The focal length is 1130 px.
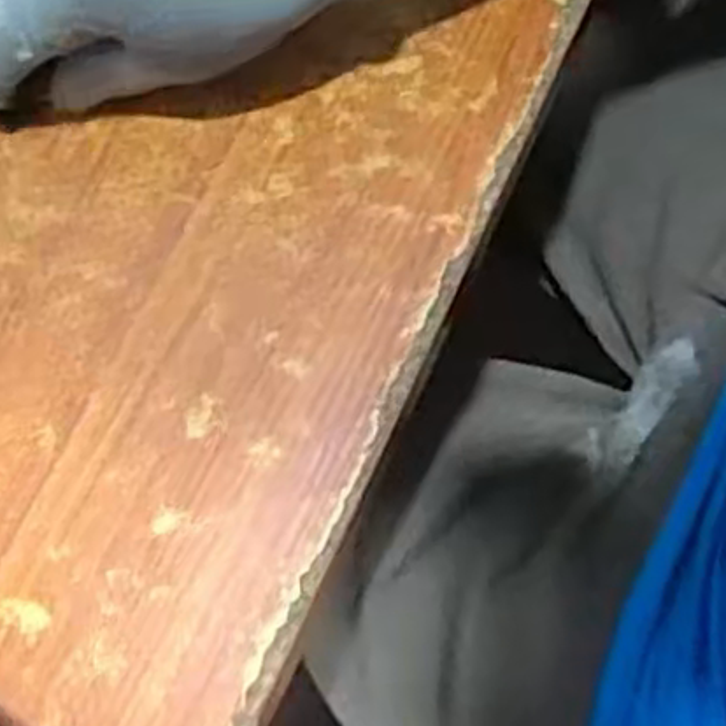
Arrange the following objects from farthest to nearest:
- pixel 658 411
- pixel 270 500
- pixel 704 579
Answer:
pixel 658 411
pixel 704 579
pixel 270 500

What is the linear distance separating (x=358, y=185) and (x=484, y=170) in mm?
42

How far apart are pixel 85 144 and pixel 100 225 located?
3.2 centimetres

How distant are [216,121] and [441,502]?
166 millimetres

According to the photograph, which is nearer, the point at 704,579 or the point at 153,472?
the point at 153,472

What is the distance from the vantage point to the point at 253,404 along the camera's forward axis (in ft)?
1.155

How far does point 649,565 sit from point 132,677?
189 millimetres

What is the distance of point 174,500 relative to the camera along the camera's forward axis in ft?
1.138

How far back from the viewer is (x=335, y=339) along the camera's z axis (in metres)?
0.354

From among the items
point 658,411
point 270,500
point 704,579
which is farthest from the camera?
point 658,411

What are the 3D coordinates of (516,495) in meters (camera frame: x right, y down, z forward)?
(0.057, 0.048, 0.434)

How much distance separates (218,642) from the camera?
13.25 inches

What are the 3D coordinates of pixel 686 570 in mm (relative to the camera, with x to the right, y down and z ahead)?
(112, 70, 409)

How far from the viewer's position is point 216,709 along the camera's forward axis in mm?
332

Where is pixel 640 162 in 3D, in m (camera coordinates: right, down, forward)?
(0.134, -0.097, 0.536)

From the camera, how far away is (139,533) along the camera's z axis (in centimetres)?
34.6

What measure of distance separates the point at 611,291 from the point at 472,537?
0.176 m

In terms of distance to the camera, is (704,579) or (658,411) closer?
(704,579)

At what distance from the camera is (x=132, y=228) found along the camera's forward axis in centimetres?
37.1

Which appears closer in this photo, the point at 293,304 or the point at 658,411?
the point at 293,304

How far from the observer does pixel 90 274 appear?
0.368 meters

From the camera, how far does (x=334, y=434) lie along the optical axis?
0.347 m

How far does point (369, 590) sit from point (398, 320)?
0.400ft
